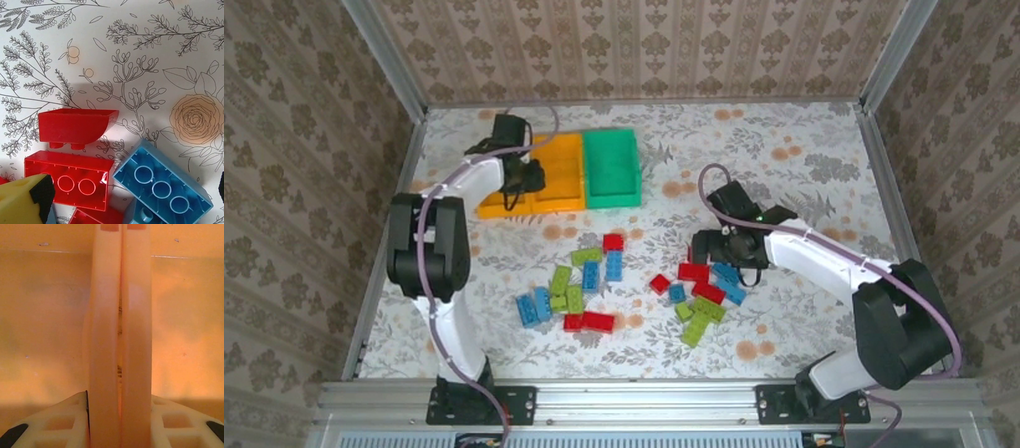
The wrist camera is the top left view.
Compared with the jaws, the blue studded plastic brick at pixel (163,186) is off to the right.
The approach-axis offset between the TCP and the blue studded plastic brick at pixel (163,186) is 0.9 inches.
